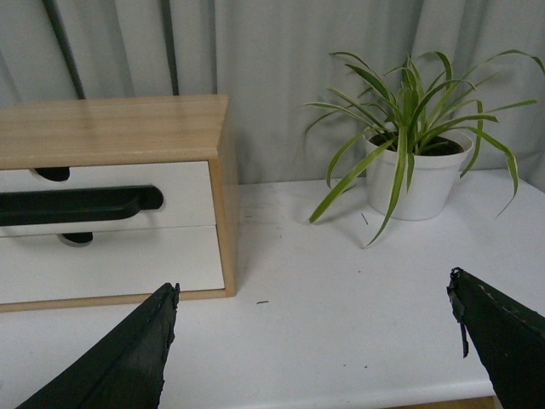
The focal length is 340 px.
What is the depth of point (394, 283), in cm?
47.7
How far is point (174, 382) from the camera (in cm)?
35.8
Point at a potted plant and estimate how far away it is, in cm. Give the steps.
Position in the image: (411, 135)
Endpoints: (424, 54), (427, 218)
Apparent size = sqrt((427 - 424)**2 + (218 - 54)**2) = 164 px
Real size ~ 29.8 cm
Depth = focal length * real size / apparent size = 340 * 29.8 / 164 = 61.8 cm
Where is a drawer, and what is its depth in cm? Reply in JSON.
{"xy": [131, 262], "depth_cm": 41.7}
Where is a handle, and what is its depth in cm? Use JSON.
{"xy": [103, 204], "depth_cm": 34.8}
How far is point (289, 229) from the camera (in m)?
0.596
